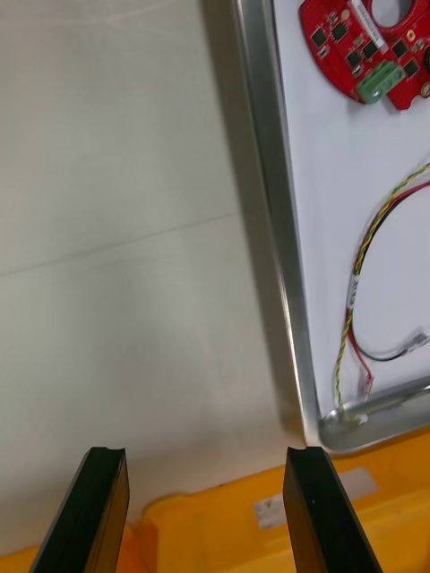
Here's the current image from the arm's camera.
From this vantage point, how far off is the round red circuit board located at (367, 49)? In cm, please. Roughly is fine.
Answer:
16
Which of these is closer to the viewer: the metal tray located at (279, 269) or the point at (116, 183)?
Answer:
point at (116, 183)
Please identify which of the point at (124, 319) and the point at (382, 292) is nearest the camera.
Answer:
point at (124, 319)
